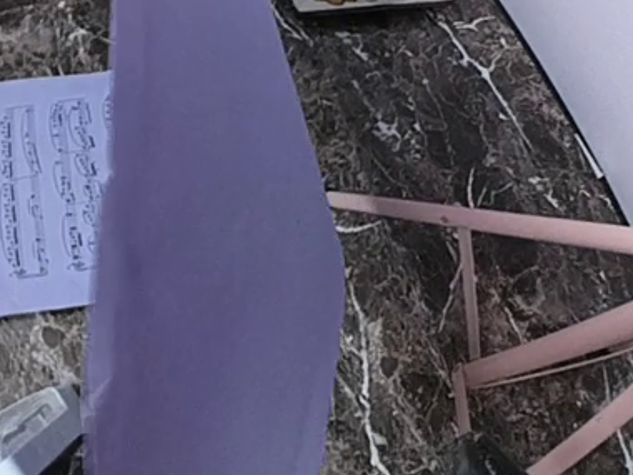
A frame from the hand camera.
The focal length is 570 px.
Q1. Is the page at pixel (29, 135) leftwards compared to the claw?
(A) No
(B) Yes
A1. B

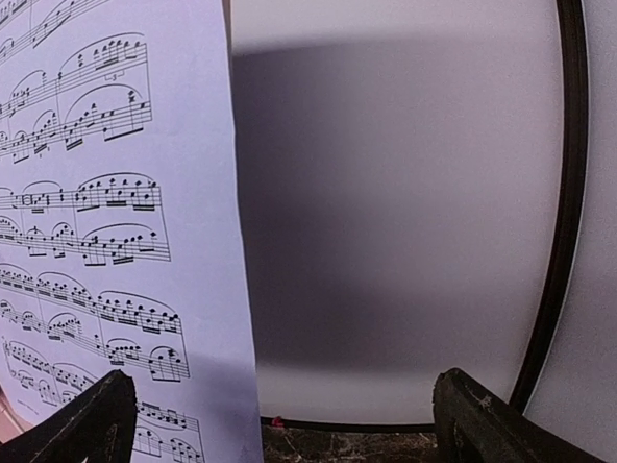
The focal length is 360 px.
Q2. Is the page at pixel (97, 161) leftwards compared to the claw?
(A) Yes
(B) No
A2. A

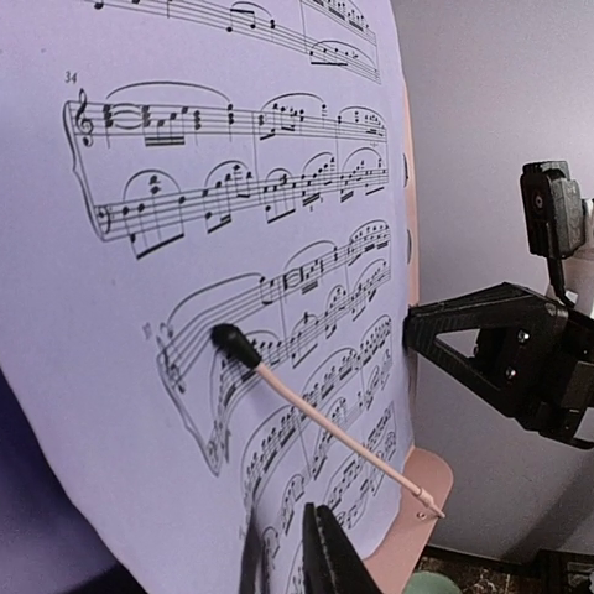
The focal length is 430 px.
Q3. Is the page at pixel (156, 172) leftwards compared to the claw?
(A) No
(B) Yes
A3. B

